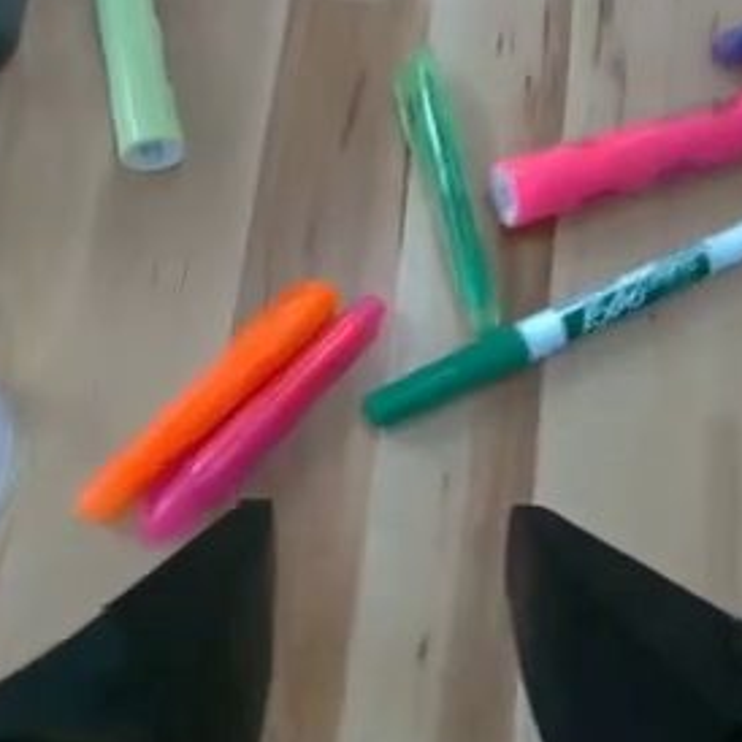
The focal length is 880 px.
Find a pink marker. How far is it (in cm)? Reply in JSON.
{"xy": [269, 418], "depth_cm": 23.1}
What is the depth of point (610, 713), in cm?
7.9
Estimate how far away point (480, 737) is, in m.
0.22
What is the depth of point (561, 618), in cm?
8.9
